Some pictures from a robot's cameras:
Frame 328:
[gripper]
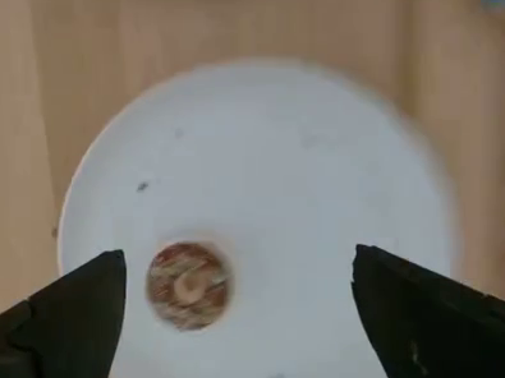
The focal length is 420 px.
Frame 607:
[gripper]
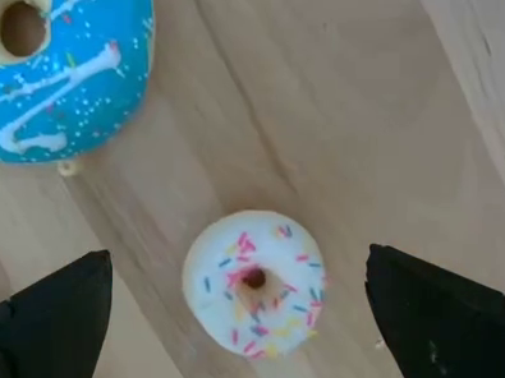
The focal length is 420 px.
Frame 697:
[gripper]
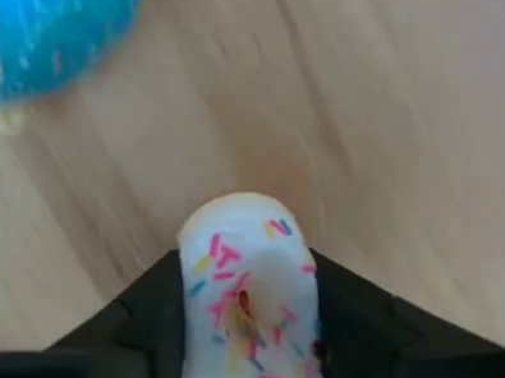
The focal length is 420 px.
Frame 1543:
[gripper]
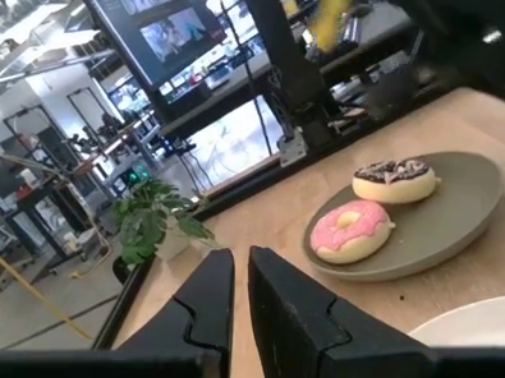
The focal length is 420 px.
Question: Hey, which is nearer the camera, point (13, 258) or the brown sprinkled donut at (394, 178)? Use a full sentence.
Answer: Comparing point (13, 258) with the brown sprinkled donut at (394, 178), the nearer to the camera is the brown sprinkled donut at (394, 178).

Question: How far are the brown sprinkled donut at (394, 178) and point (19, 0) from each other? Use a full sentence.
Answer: Taking depth into account, the brown sprinkled donut at (394, 178) and point (19, 0) are 4.243 m apart.

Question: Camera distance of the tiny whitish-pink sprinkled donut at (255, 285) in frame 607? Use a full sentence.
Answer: The tiny whitish-pink sprinkled donut at (255, 285) in frame 607 lies at roughly 0.153 m from the camera.

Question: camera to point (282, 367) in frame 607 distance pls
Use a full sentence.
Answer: The distance between the camera and point (282, 367) in frame 607 comes out to 0.167 m.

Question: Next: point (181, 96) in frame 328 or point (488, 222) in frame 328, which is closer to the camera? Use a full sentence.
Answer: Measured from the camera, the closer of point (181, 96) in frame 328 and point (488, 222) in frame 328 is point (181, 96) in frame 328.

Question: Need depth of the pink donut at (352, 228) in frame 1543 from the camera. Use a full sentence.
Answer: The distance between the camera and the pink donut at (352, 228) in frame 1543 comes out to 0.429 m.

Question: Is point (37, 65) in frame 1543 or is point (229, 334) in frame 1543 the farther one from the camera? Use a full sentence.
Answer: Of point (37, 65) in frame 1543 and point (229, 334) in frame 1543, the one sitting further away is point (37, 65) in frame 1543.

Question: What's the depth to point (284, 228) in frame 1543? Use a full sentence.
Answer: The photo places point (284, 228) in frame 1543 at a depth of 0.576 m.

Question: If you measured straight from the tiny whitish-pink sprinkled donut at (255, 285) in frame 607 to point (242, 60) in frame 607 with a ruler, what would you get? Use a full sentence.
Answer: A straight line from the tiny whitish-pink sprinkled donut at (255, 285) in frame 607 to point (242, 60) in frame 607 would be 0.080 m long.

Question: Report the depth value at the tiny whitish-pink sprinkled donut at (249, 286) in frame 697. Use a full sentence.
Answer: From the lens, the tiny whitish-pink sprinkled donut at (249, 286) in frame 697 is about 0.084 m away.

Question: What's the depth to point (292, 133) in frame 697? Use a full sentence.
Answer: Looking through the camera, point (292, 133) in frame 697 is about 0.104 m away.

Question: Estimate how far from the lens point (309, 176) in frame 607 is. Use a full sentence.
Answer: From the lens, point (309, 176) in frame 607 is about 0.155 m away.

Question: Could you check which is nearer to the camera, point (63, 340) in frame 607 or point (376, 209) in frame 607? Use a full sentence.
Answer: Between point (63, 340) in frame 607 and point (376, 209) in frame 607, the lens is nearest to point (63, 340) in frame 607.

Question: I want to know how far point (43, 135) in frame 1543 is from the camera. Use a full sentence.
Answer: Point (43, 135) in frame 1543 is at a depth of 4.201 m.

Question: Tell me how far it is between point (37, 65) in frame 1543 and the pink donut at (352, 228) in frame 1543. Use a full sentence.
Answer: The segment joining point (37, 65) in frame 1543 and the pink donut at (352, 228) in frame 1543 has a length of 4.688 m.

